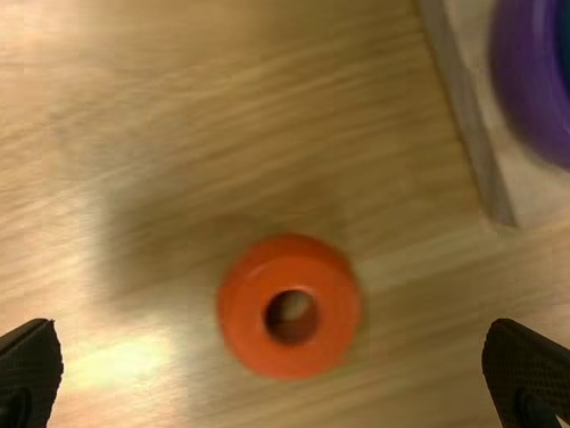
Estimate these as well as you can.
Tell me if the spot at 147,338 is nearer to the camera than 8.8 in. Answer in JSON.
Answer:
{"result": true}
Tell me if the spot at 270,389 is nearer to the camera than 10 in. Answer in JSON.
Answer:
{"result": true}
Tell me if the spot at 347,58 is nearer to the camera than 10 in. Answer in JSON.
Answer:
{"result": true}
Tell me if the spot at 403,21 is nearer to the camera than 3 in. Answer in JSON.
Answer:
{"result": false}
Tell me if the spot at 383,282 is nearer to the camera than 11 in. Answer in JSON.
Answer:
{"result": true}
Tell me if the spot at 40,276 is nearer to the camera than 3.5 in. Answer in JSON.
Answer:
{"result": false}
